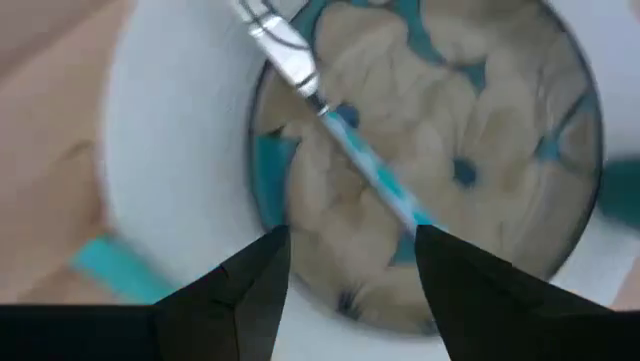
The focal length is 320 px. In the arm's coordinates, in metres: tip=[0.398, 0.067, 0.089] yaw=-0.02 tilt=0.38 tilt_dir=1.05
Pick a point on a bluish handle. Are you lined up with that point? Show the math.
Bluish handle: at (350, 150)
Going straight down, the gripper lands at: (315, 212)
Offset right in the image ≈ 0.021 m
Offset up in the image ≈ 0.034 m
Image right, in the arm's axes = (cos(yaw), sin(yaw)) = (cos(-0.02), sin(-0.02)) = (1.000, -0.020)
Image up, in the arm's axes = (-sin(yaw), cos(yaw)) = (0.020, 1.000)
Move = offset right × image right + offset up × image up = 0.021 × (1.000, -0.020) + 0.034 × (0.020, 1.000) = (0.022, 0.034) m
Target = tip + move = (0.398, 0.067) + (0.022, 0.034) = (0.420, 0.101) m
Length of the move = √(0.022² + 0.034²) = 0.040 m
Lined up (within 0.02 m)? 0.040 ≥ 0.02, so no
